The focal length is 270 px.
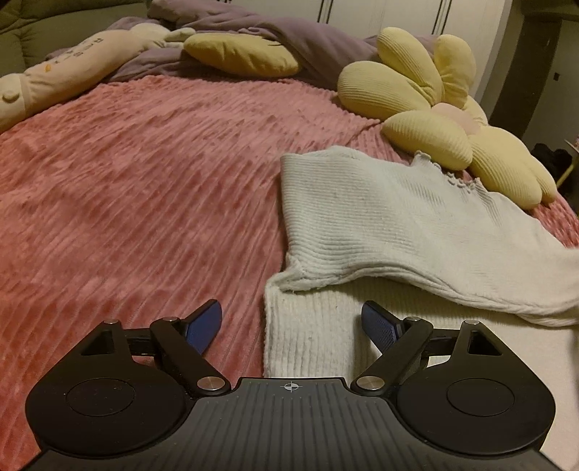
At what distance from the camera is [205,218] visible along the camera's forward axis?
0.700 feet

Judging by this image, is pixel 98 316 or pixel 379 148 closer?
pixel 98 316

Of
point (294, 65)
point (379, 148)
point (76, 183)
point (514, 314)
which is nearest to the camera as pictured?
point (514, 314)

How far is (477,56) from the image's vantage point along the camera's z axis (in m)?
1.283

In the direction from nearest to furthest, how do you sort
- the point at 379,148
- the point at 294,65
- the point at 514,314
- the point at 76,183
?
the point at 514,314, the point at 76,183, the point at 379,148, the point at 294,65

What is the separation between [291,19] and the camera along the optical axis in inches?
21.48

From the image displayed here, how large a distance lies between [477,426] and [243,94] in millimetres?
539

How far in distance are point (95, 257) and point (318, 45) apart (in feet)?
2.042

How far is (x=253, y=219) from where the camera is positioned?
0.729 ft

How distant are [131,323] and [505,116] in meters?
4.005

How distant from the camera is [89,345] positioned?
7.0cm

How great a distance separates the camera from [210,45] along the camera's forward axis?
0.476 metres

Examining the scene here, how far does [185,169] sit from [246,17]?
754 mm

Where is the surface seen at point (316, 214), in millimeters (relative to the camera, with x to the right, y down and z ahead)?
(21, -19, 210)

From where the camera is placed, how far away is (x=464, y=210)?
0.272 m

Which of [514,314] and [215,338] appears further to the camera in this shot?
[514,314]

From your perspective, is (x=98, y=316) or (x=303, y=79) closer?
(x=98, y=316)

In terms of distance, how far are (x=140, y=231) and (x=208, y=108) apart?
27.4cm

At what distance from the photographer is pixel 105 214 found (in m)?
0.193

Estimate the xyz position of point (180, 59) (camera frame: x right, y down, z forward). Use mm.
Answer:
(-273, -449, 525)

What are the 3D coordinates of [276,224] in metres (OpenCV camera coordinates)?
(-0.011, -0.013, 0.223)

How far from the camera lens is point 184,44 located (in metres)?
0.502

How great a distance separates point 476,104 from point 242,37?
0.647 meters
